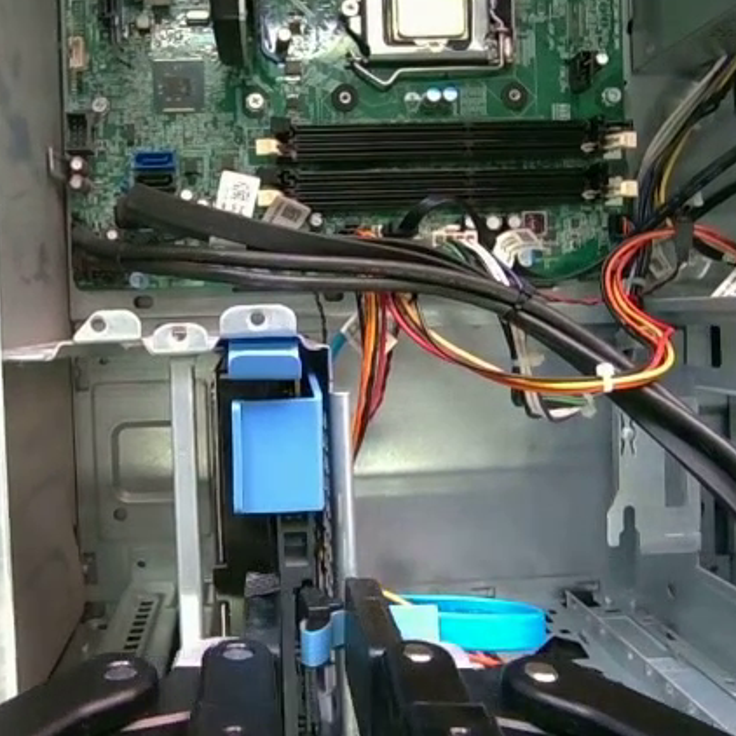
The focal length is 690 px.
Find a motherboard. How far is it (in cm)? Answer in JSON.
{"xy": [321, 68], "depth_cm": 30.0}
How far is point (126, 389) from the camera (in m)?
0.31
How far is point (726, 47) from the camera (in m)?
0.29
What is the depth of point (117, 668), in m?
0.10
